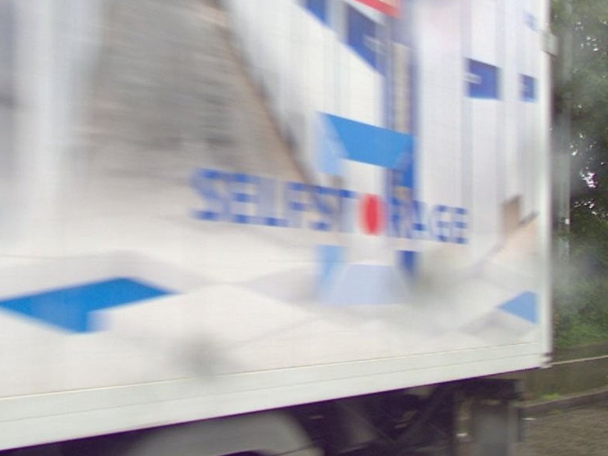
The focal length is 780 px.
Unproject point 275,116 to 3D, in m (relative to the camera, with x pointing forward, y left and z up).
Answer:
(3.11, 0.12, 0.42)

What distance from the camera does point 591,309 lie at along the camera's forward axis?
2151cm

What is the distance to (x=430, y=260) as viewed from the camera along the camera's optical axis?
398 centimetres

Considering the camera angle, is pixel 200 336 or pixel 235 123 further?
pixel 235 123

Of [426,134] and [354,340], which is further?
[426,134]

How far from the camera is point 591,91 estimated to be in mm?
19642

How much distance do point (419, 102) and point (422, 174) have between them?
1.10 ft

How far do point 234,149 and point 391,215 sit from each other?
1.06 metres

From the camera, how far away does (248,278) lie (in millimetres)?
2961

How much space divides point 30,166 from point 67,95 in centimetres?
26

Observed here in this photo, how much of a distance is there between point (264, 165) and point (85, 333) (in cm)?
105

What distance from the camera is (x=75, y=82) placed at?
241 cm

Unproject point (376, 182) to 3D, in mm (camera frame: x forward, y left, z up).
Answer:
(3657, -319, 194)

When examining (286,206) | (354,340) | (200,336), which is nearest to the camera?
(200,336)

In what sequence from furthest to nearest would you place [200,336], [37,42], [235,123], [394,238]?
[394,238] > [235,123] > [200,336] > [37,42]

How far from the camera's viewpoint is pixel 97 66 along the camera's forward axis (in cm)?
246

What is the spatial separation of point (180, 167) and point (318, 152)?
787mm

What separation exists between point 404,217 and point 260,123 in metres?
1.05

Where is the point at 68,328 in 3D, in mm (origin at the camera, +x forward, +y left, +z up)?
(2328, 733, -299)

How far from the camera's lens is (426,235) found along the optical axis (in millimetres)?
3920

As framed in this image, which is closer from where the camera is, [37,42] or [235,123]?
[37,42]

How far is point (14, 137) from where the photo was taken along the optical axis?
7.30 feet

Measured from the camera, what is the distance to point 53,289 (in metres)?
2.30
